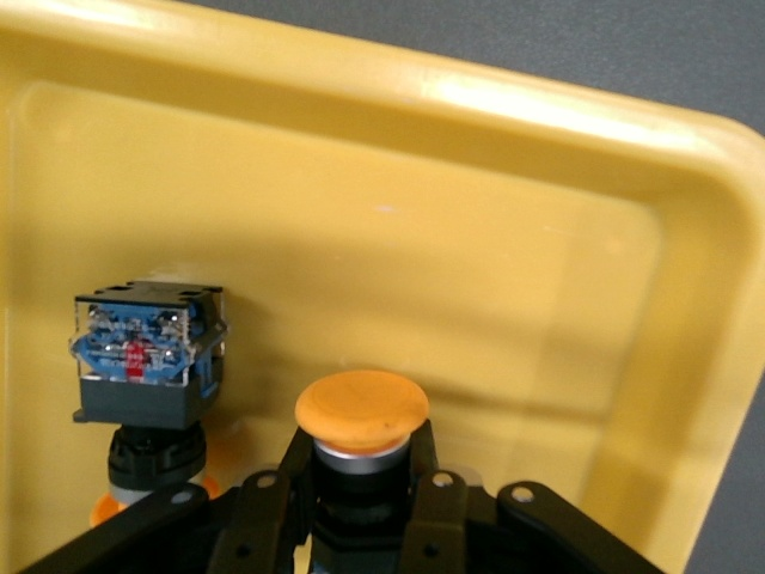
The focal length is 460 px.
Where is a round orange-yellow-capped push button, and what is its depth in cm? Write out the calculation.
Position in the image: (362, 413)
Edges: (294, 412), (428, 412)
Apparent size = 428 - 294 = 134 px
Actual size ≈ 3.8 cm
Distance = focal length * actual size / apparent size = 460 * 3.8 / 134 = 13.0 cm
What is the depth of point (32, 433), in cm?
17.3
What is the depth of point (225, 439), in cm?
17.3
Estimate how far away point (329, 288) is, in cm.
16.0
